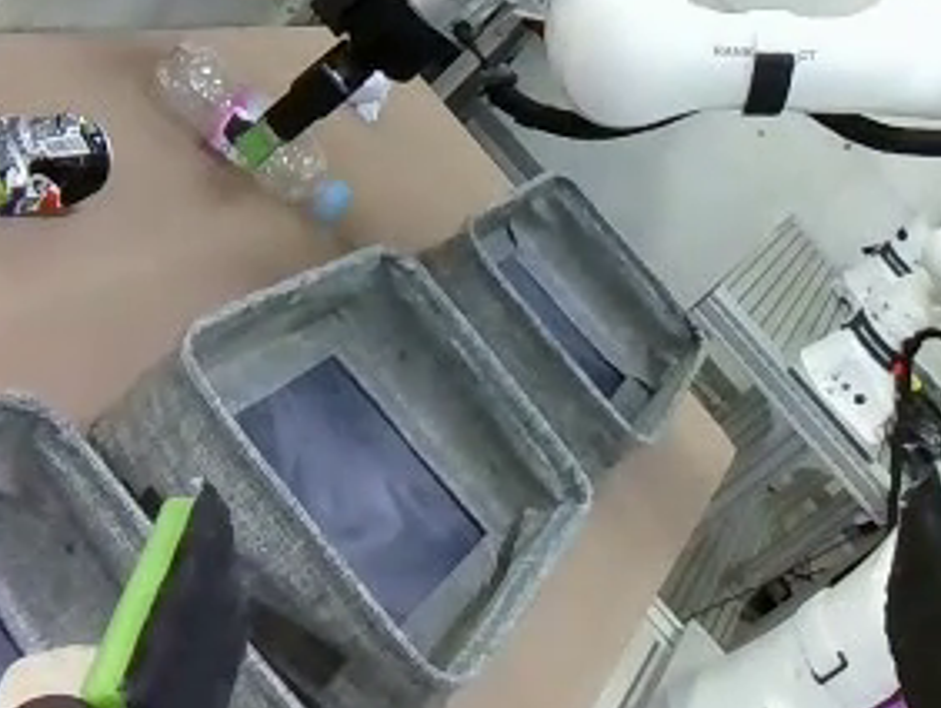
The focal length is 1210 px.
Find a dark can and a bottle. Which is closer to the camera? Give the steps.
Dark can: pixel (15, 165), depth ≈ 64.0 cm
Bottle: pixel (195, 81), depth ≈ 89.4 cm
Comparison: 64.0 < 89.4
Closer to the camera: dark can
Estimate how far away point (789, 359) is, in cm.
209.0
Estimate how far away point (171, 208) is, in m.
0.80
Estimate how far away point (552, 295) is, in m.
1.13
